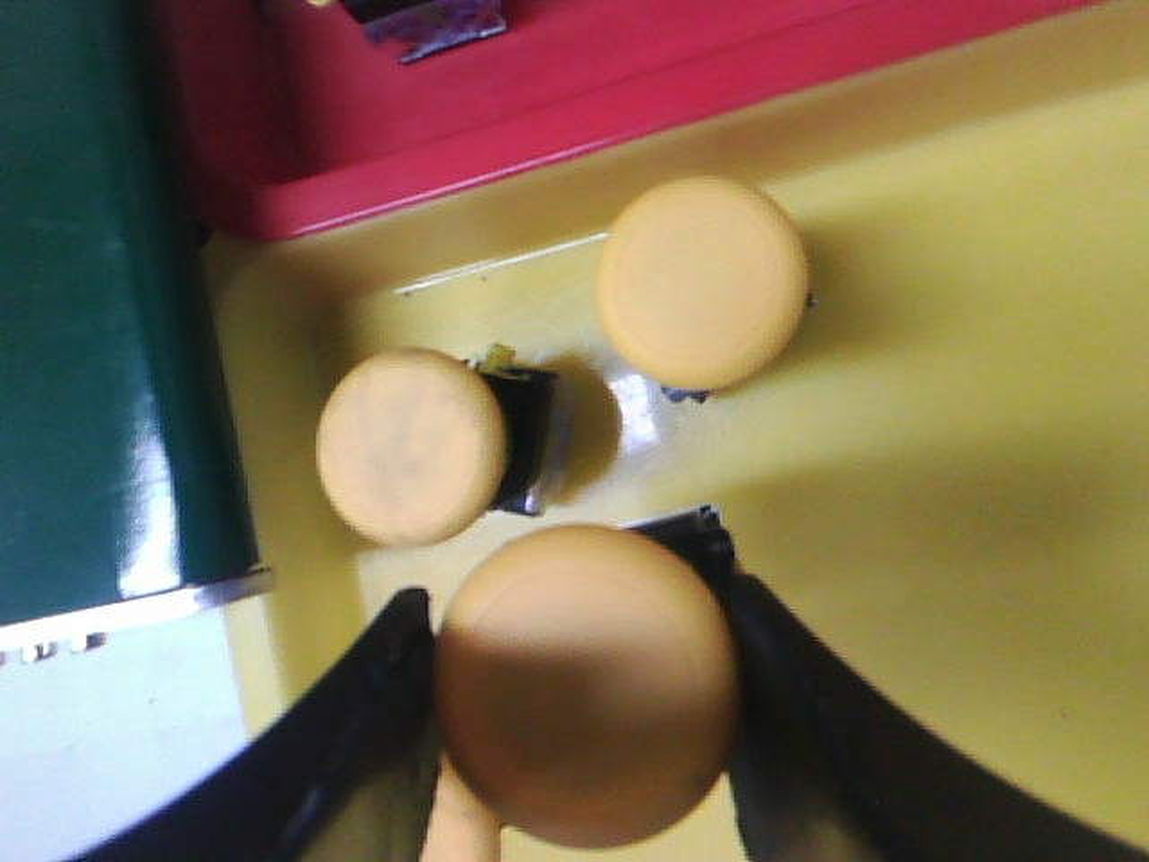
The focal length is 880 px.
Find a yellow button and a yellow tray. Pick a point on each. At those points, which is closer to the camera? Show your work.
Yellow button: pixel (704, 288), depth ≈ 16.2 cm
Yellow tray: pixel (930, 476), depth ≈ 22.5 cm
Compare the depths: 16.2 < 22.5
Closer to the camera: yellow button
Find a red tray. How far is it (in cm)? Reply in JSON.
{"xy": [313, 133], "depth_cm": 26.2}
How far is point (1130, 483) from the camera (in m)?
0.215
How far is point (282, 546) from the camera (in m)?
0.238
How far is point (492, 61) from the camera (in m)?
0.251
